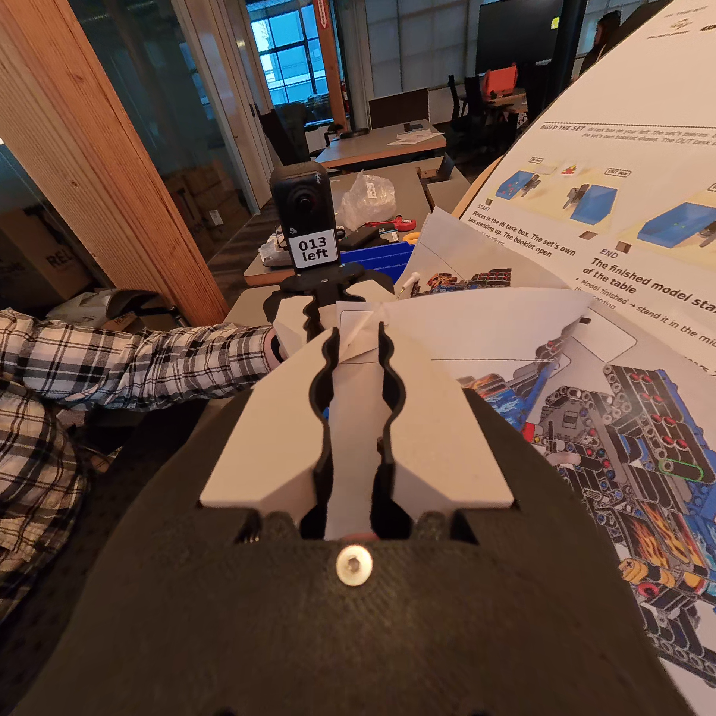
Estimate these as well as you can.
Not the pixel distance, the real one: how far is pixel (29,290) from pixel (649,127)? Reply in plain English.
Straight line: 134.8 inches.

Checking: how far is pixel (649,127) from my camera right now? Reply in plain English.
Somewhere near 7.9 inches.

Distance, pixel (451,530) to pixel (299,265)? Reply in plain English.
I get 10.0 inches.

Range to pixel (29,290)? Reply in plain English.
Depth: 90.0 inches.

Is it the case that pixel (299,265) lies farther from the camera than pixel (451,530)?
yes

